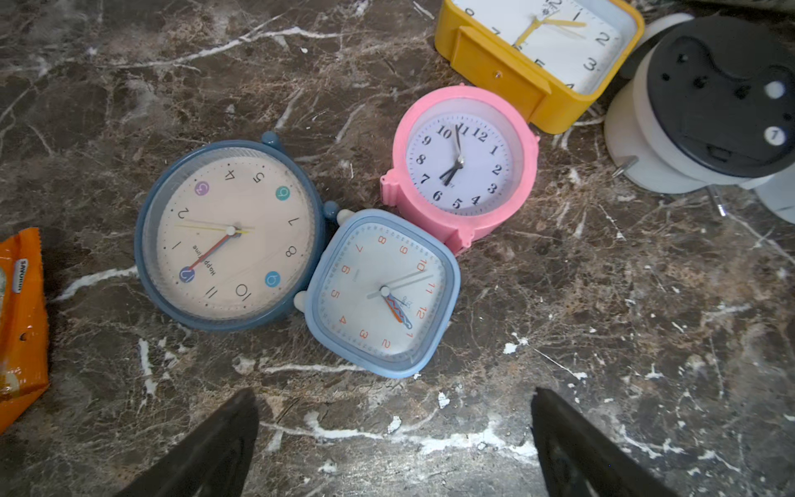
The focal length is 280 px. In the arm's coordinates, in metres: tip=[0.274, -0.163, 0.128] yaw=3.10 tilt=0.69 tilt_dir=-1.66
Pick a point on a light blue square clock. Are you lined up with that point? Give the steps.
Light blue square clock: pixel (381, 294)
Spot straight below the gripper: (389, 364)
Offset right in the image ≈ -0.006 m
Offset up in the image ≈ 0.040 m
Image right, in the arm's axes = (cos(yaw), sin(yaw)) = (cos(3.10), sin(3.10)) = (-0.999, 0.042)
Image up, in the arm's axes = (-sin(yaw), cos(yaw)) = (-0.042, -0.999)
Move = offset right × image right + offset up × image up = -0.006 × (-0.999, 0.042) + 0.040 × (-0.042, -0.999) = (0.004, -0.040) m
Target = tip + move = (0.274, -0.163) + (0.004, -0.040) = (0.278, -0.203) m
Length of the move = √(0.004² + (-0.040)²) = 0.040 m
Lined up (within 0.02 m)? 0.040 ≥ 0.02, so no
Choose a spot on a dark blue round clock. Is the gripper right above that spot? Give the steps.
Dark blue round clock: pixel (227, 237)
Spot straight below the gripper: (389, 364)
Offset right in the image ≈ -0.111 m
Offset up in the image ≈ 0.076 m
Image right, in the arm's axes = (cos(yaw), sin(yaw)) = (cos(3.10), sin(3.10)) = (-0.999, 0.042)
Image up, in the arm's axes = (-sin(yaw), cos(yaw)) = (-0.042, -0.999)
Move = offset right × image right + offset up × image up = -0.111 × (-0.999, 0.042) + 0.076 × (-0.042, -0.999) = (0.108, -0.081) m
Target = tip + move = (0.274, -0.163) + (0.108, -0.081) = (0.382, -0.244) m
Length of the move = √(0.108² + (-0.081)²) = 0.135 m
Lined up (within 0.02 m)? 0.135 ≥ 0.02, so no
